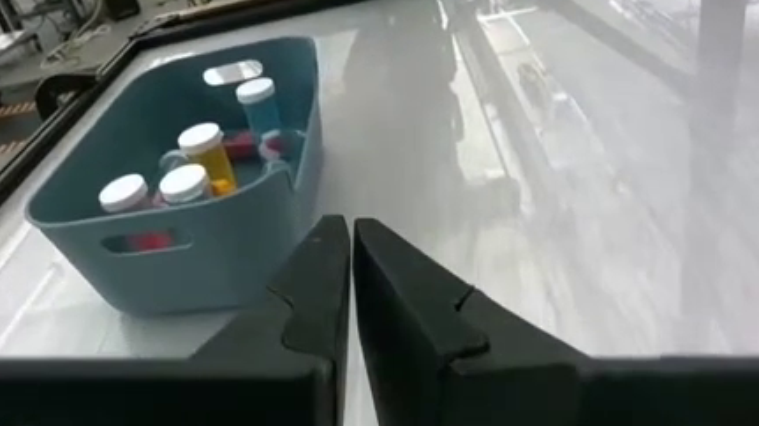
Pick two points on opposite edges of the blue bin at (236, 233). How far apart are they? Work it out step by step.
Real span: about 21.9 cm
Edges: (103, 295), (314, 51)
Span in pixels = sqrt((314 - 103)^2 + (295 - 51)^2) = 323 px
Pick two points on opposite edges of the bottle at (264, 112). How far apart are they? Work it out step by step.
Real span: about 3.9 cm
Edges: (251, 81), (273, 131)
Span in pixels = sqrt((273 - 251)^2 + (131 - 81)^2) = 55 px
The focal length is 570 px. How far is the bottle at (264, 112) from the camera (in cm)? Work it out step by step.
Depth = focal length * real span / span in pixels = 570 * 3.9 / 55 = 40.4 cm
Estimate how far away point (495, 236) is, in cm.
31.0
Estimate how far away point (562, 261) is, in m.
0.28
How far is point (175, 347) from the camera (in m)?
0.31
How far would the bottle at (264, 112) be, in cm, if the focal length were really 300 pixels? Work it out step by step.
Depth = focal length * real span / span in pixels = 300 * 3.9 / 55 = 21.3 cm
